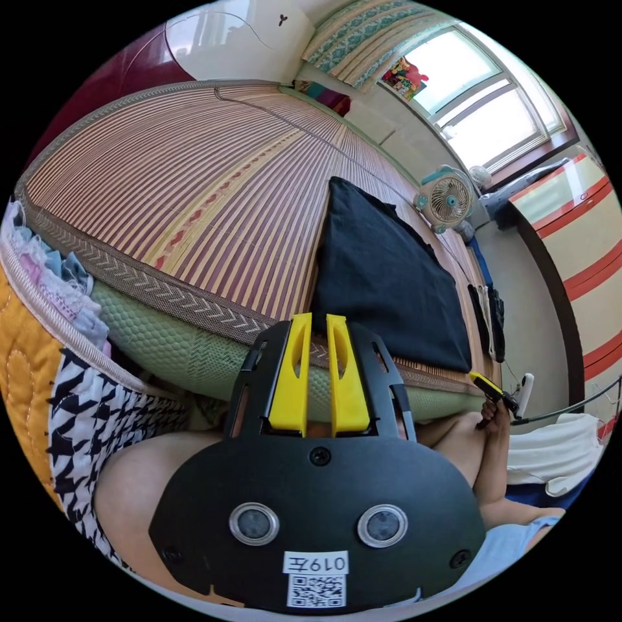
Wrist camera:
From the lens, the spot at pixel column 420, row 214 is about eighty-three centimetres away.
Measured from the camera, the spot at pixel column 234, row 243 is twenty-two centimetres away.
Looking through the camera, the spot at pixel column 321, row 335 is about twenty-six centimetres away.
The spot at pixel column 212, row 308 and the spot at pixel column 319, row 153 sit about sixty-two centimetres from each other.
